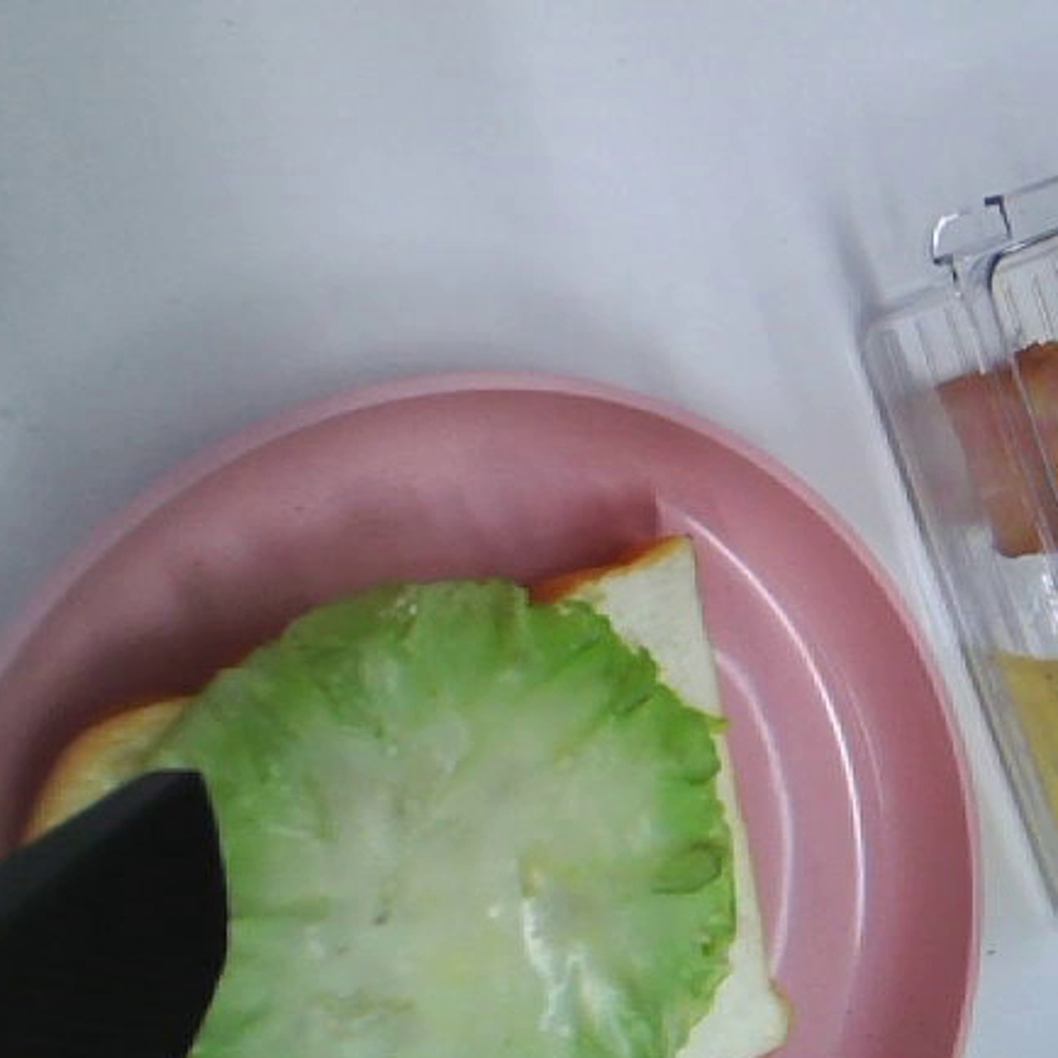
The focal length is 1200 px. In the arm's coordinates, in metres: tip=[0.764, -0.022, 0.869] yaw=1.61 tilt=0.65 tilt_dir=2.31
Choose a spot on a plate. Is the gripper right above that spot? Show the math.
Plate: at (522, 476)
Going straight down, the gripper lands at: (392, 731)
Gap right in the image ≈ 0.030 m
Gap up in the image ≈ 0.048 m
Image right, in the arm's axes = (cos(yaw), sin(yaw)) = (cos(1.61), sin(1.61)) = (-0.039, 0.999)
Image up, in the arm's axes = (-sin(yaw), cos(yaw)) = (-0.999, -0.039)
Move = gap right × image right + gap up × image up = 0.030 × (-0.039, 0.999) + 0.048 × (-0.999, -0.039) = (-0.049, 0.028) m
New position = tip + move = (0.764, -0.022) + (-0.049, 0.028) = (0.715, 0.006) m
Length of the move = √((-0.049)² + 0.028²) = 0.056 m
Lined up (within 0.02 m)? 0.056 ≥ 0.02, so no
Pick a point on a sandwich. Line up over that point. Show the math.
Sandwich: at (496, 932)
Going straight down, the gripper lands at: (392, 731)
Gap right in the image ≈ 0.020 m
Gap up in the image ≈ -0.036 m
Image right, in the arm's axes = (cos(yaw), sin(yaw)) = (cos(1.61), sin(1.61)) = (-0.039, 0.999)
Image up, in the arm's axes = (-sin(yaw), cos(yaw)) = (-0.999, -0.039)
Move = gap right × image right + gap up × image up = 0.020 × (-0.039, 0.999) + (-0.036) × (-0.999, -0.039) = (0.035, 0.021) m
New position = tip + move = (0.764, -0.022) + (0.035, 0.021) = (0.799, -0.001) m
Length of the move = √(0.035² + 0.021²) = 0.041 m
Lined up before moving (within 0.02 m)? 0.041 ≥ 0.02, so no
